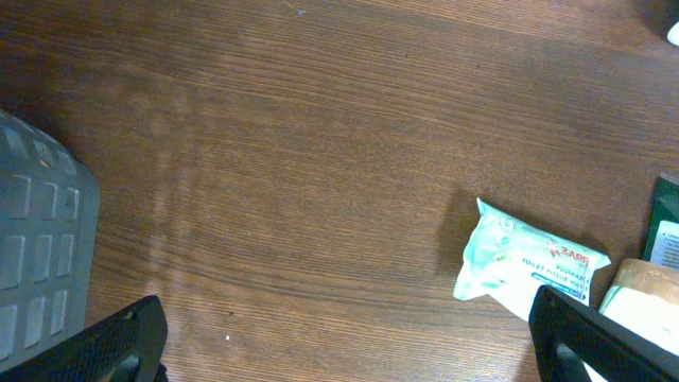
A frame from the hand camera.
The spot at (153,124) has a depth from the camera of 0.296 m.
A string stretched from the spot at (153,124) to the spot at (191,316) would measure 0.165 m.
From the lens, the spot at (125,196) is about 0.286 m away.
The spot at (63,138) has a depth from the camera of 0.290 m.
The spot at (191,316) has a depth from the camera of 0.278 m.
The range from the camera to the spot at (614,306) is 0.275 m.
